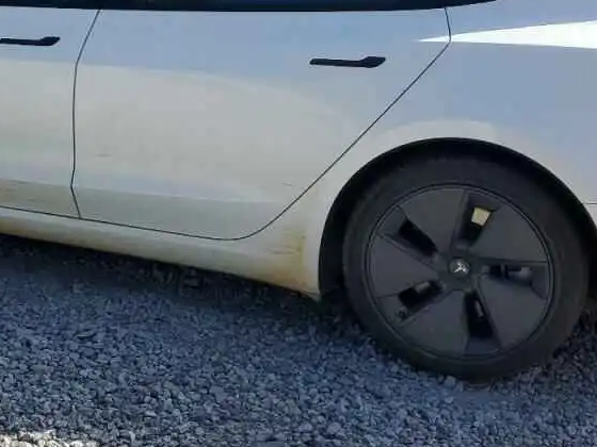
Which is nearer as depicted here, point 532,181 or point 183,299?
point 532,181

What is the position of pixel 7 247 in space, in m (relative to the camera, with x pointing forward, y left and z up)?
(4.37, 1.15, -0.10)

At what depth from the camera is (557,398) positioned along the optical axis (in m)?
3.52

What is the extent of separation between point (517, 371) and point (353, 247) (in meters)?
0.62

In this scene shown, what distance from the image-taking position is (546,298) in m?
3.39

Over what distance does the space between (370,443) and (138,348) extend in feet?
2.84

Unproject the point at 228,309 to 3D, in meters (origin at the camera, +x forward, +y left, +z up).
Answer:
(3.99, 0.25, -0.30)

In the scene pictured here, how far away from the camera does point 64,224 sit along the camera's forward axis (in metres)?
3.85

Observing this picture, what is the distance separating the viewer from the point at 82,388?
3381mm

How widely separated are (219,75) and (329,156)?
0.43 meters

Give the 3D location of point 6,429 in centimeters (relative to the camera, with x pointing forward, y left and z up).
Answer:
(314, 82, -58)

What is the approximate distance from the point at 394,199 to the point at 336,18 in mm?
584

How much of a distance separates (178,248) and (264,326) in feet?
1.37

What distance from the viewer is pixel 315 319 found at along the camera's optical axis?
3.94 m

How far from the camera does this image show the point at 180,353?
143 inches

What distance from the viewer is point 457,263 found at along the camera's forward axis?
3427 mm

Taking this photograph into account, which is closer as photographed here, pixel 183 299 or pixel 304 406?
pixel 304 406

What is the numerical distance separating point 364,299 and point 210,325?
1.93ft

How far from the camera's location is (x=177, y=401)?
3357 mm

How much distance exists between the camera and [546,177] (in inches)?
130
